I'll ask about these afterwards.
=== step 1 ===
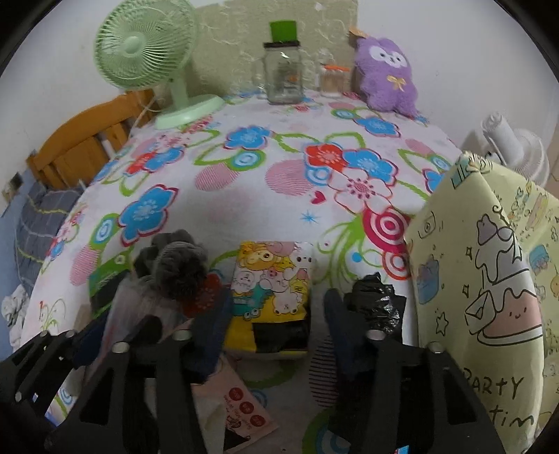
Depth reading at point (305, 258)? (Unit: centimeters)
13.8
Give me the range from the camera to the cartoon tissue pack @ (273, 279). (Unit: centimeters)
12.9
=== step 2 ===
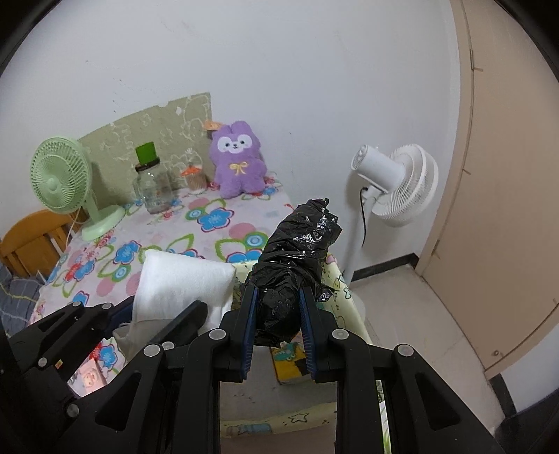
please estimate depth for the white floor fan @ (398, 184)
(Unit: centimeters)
57.1
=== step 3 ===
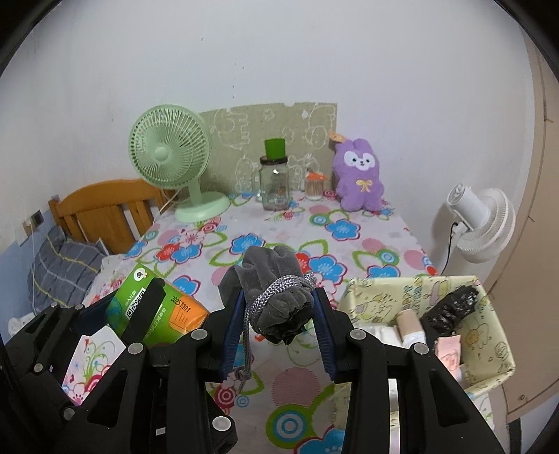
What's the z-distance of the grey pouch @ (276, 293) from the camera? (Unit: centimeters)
10.8
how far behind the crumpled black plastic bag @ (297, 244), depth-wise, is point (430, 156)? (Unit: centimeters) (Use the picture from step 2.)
36.5
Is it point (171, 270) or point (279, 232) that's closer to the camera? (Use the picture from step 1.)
point (171, 270)
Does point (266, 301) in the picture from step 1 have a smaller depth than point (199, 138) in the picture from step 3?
Yes
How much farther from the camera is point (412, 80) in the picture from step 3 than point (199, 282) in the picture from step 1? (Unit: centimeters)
28.9
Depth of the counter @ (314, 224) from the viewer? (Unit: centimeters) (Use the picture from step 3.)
51.6
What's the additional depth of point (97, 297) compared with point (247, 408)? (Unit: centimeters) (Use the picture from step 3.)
13.9
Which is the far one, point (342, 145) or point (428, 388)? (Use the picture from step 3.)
point (342, 145)
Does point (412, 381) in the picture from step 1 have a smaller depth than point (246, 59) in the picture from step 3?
Yes
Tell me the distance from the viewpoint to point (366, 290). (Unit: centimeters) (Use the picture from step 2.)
115.9
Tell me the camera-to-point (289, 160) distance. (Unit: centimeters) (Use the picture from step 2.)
67.2
